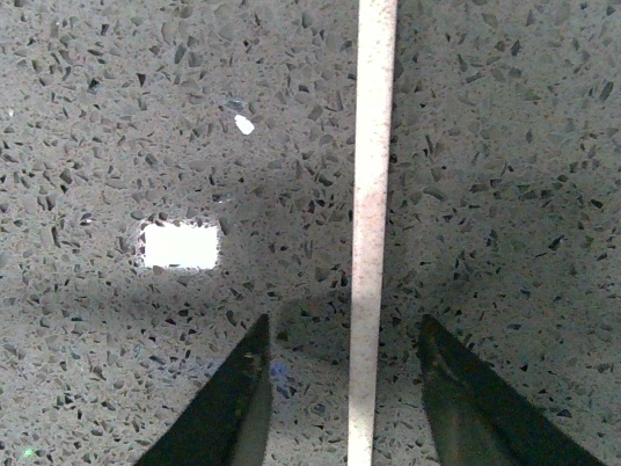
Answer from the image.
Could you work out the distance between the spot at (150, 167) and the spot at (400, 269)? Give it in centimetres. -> 5.8 centimetres.
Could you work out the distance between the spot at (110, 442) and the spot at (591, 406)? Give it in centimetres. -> 11.6 centimetres.
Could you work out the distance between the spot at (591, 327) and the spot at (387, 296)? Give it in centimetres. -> 4.5 centimetres.
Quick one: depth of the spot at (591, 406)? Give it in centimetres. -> 10.7 centimetres.
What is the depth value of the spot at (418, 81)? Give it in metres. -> 0.090 metres.
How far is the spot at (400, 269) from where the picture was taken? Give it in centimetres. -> 10.0 centimetres.
